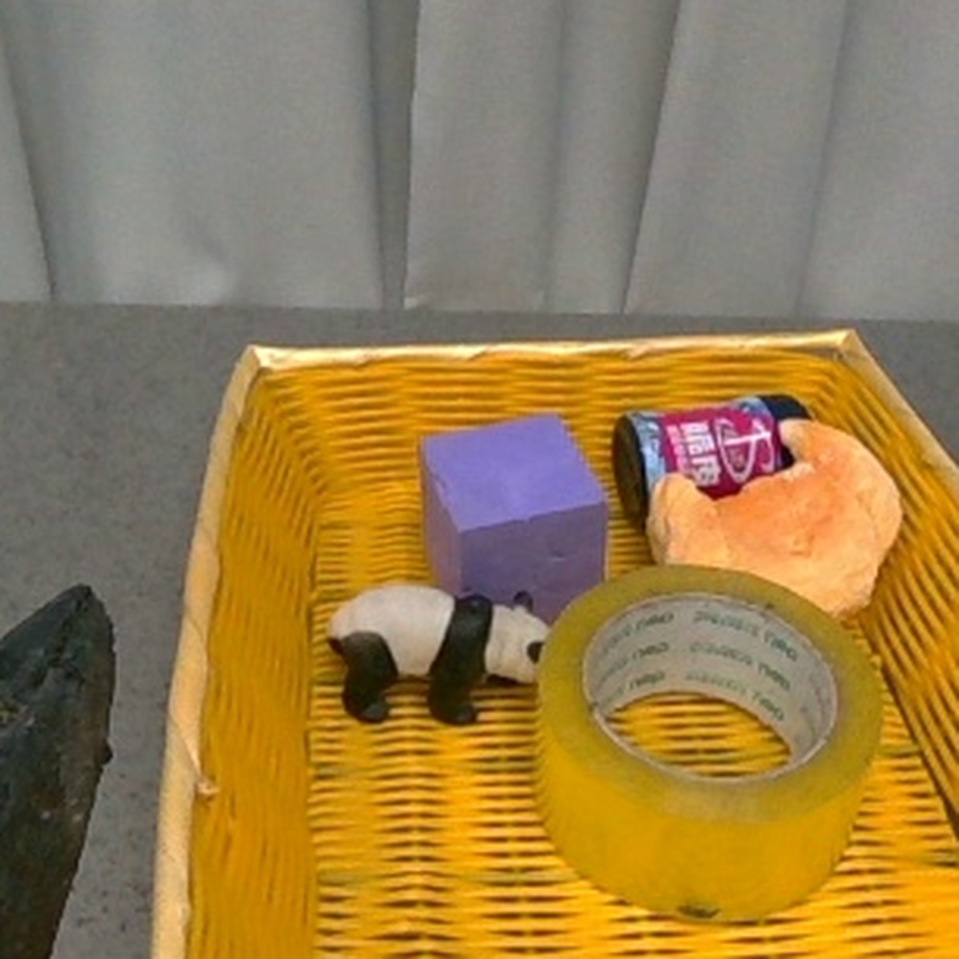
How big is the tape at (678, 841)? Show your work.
True size ≈ 11.5 cm
Opposite edges: (682, 912), (725, 570)
Size in the image = √((725 − 682)² + (912 − 570)²) = 345 px
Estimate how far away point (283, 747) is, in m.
0.41
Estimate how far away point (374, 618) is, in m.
0.43
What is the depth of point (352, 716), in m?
0.44
